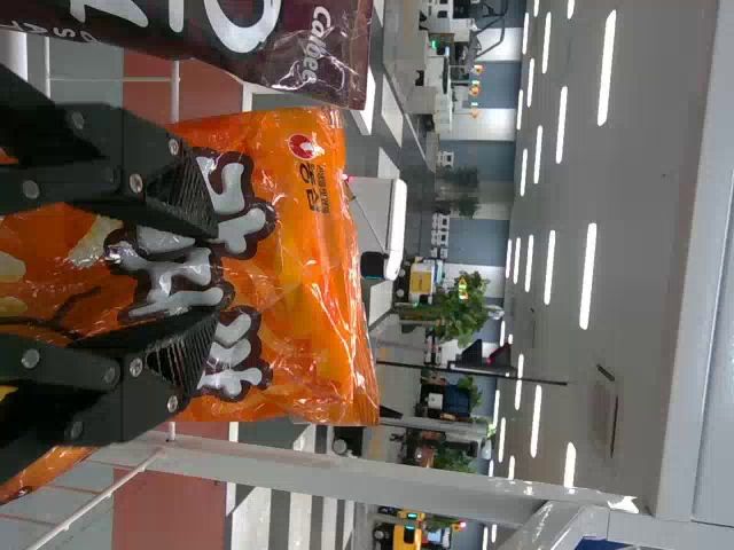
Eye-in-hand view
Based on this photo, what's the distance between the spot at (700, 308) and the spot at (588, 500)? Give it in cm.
Estimated: 10.1cm.
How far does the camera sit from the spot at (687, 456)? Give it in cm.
Roughly 19.4cm.
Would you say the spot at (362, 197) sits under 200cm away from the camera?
no
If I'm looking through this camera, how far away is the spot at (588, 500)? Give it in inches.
Approximately 8.2in.
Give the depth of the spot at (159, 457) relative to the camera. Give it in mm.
About 242mm from the camera.
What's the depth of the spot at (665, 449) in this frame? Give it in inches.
Roughly 7.7in from the viewpoint.
